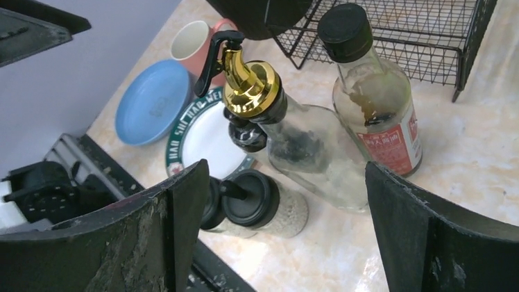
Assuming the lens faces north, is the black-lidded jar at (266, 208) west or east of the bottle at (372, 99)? West
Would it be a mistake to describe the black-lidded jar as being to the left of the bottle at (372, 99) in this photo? No
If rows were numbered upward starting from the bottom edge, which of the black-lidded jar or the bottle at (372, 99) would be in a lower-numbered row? The black-lidded jar
